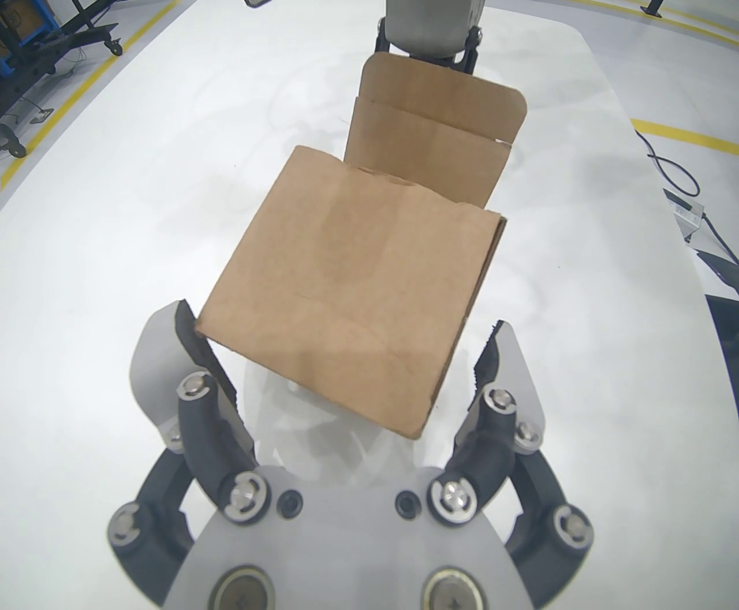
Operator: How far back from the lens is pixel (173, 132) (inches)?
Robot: 10in.
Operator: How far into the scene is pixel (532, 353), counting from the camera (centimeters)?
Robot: 17cm.
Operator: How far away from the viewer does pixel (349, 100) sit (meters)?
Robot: 0.27m.
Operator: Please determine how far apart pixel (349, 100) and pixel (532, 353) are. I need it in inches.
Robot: 11in.
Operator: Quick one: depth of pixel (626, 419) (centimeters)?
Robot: 15cm.
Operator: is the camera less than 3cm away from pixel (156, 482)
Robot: No.
